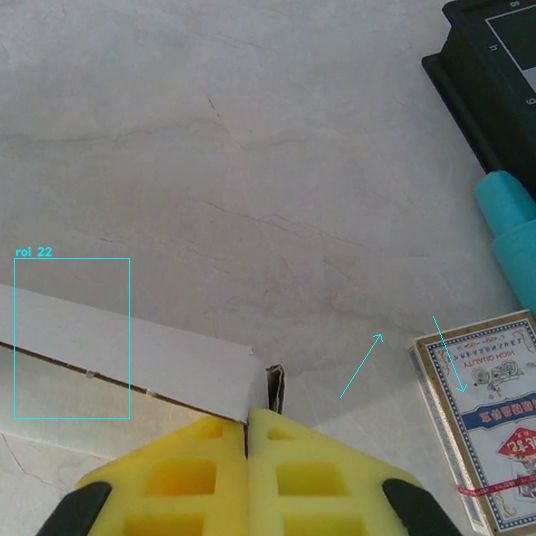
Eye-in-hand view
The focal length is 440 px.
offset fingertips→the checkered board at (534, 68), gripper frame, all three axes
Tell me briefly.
15.7 cm to the right, 6.6 cm up and 19.2 cm forward from the fingertips.
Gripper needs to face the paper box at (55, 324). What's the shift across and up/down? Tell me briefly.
Just 4.4 cm to the left and 1.6 cm up.
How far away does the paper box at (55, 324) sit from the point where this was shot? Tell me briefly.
The camera is 10.1 cm from the paper box at (55, 324).
